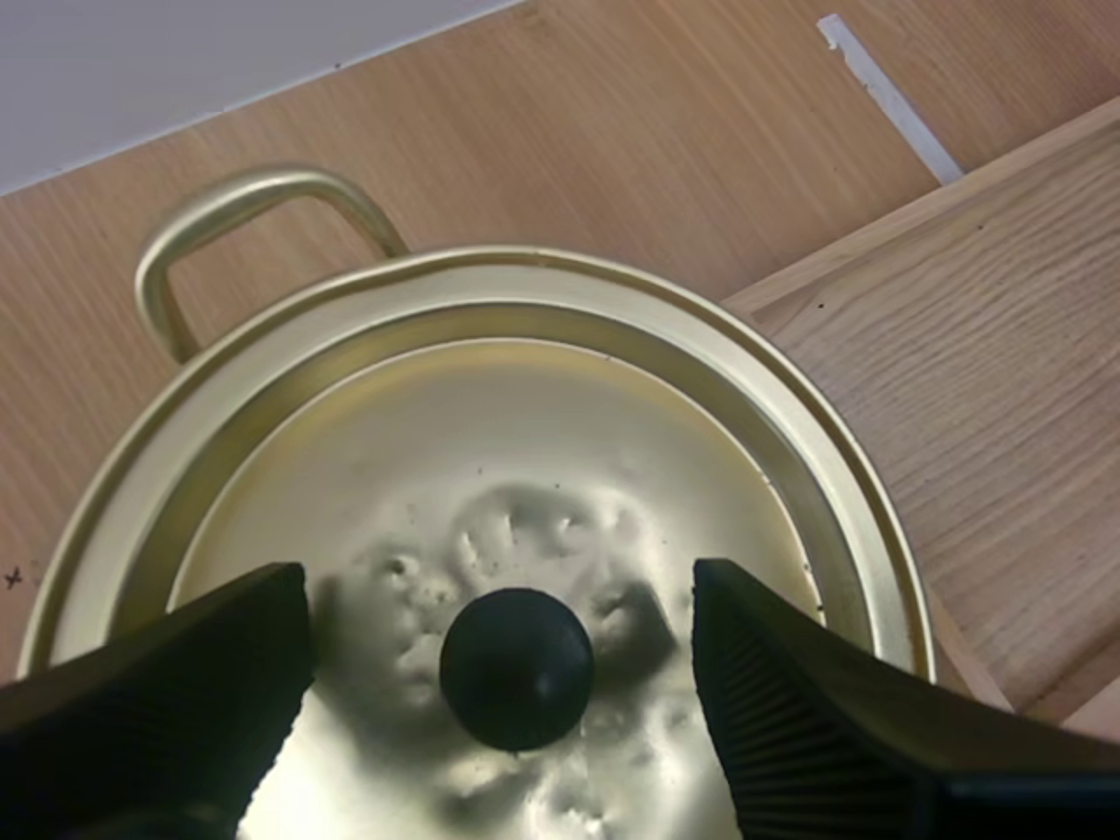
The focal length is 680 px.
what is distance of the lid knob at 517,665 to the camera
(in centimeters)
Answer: It's roughly 10.4 cm from the lens.
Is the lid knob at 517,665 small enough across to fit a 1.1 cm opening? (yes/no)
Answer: no
